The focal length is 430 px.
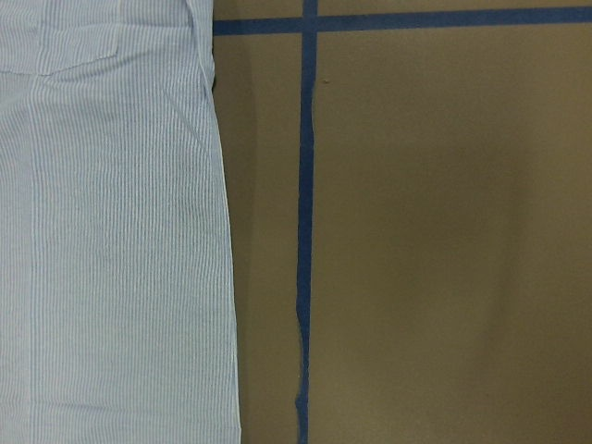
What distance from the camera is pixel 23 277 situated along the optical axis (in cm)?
31.8

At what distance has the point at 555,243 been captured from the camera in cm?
27.1

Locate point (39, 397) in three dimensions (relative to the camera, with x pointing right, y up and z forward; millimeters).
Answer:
(-194, -133, 320)

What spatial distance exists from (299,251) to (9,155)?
0.22 metres

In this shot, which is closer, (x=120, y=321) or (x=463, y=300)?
(x=463, y=300)

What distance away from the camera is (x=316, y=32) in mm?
283

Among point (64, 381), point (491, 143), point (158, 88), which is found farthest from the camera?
point (64, 381)

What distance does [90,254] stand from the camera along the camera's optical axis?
309mm

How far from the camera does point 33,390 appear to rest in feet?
1.05

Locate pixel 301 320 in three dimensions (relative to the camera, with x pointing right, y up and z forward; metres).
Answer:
(0.003, -0.069, 0.294)

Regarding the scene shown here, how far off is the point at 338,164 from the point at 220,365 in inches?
6.41

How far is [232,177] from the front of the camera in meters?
0.29

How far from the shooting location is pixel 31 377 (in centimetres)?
32.0

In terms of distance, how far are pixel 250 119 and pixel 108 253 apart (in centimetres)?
14.0

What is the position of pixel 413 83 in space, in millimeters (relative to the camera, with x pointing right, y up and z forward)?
(75, 89, 277)

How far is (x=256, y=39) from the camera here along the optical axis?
0.29 meters

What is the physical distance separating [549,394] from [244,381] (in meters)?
0.20

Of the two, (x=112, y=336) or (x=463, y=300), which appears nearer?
(x=463, y=300)

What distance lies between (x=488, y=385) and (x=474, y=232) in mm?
101

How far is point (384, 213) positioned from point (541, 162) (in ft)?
0.34

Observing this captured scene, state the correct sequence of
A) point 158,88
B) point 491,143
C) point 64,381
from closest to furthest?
point 491,143
point 158,88
point 64,381

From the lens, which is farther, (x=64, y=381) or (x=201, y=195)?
(x=64, y=381)

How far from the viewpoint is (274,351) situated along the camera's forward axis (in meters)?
0.30
